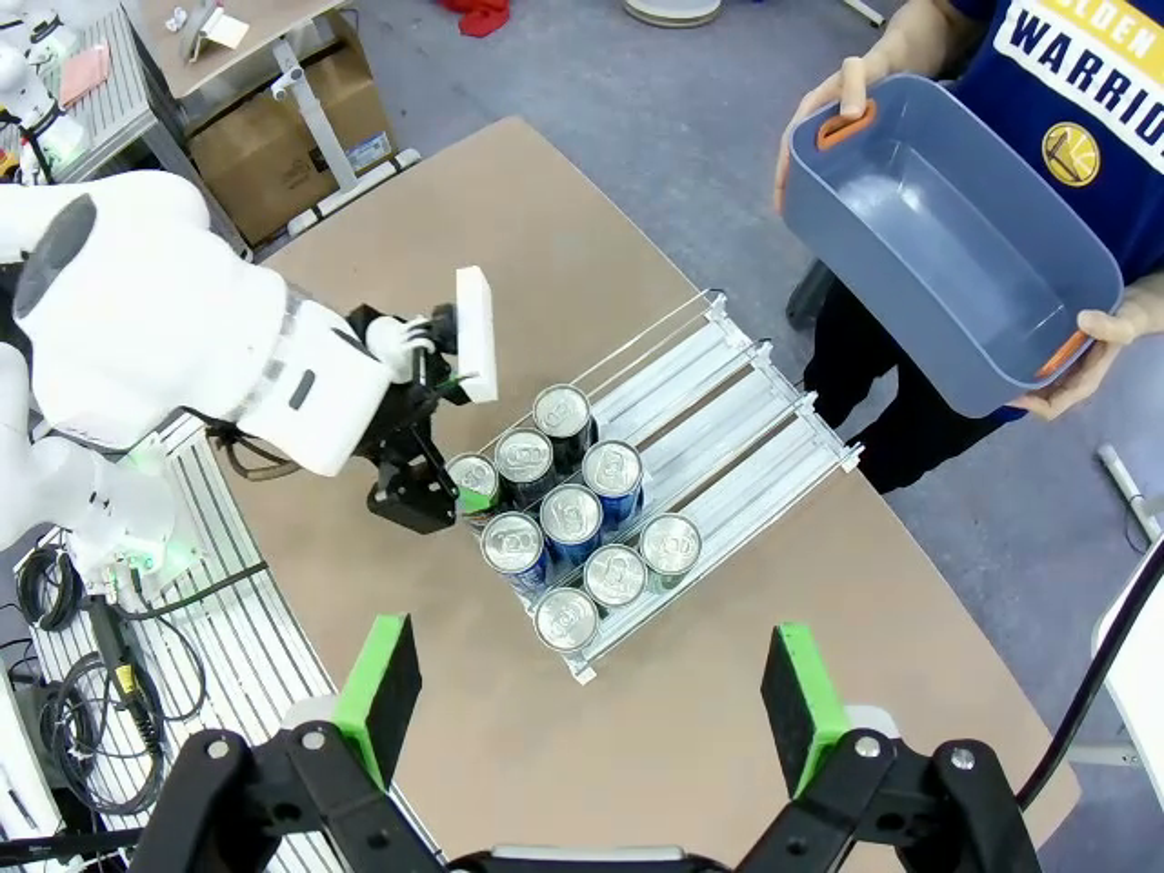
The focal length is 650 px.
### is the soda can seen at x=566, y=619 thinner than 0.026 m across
Nope.

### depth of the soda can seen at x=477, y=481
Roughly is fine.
0.56 m.

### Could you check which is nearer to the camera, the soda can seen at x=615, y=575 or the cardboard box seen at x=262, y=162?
The soda can.

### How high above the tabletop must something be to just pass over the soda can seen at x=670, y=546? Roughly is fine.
0.14 m.

